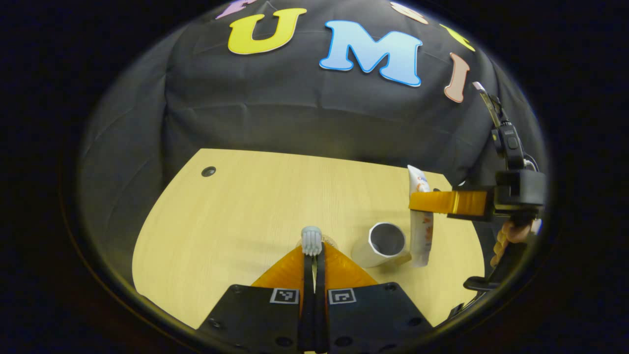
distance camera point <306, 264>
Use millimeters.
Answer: 101 millimeters.
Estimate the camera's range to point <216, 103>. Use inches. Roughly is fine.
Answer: 19 inches.
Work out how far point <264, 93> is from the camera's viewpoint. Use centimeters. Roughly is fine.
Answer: 48 centimeters.
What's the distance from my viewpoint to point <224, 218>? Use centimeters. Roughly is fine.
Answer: 28 centimeters.
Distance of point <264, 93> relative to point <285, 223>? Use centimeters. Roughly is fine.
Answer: 51 centimeters.
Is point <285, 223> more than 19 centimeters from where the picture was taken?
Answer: Yes.
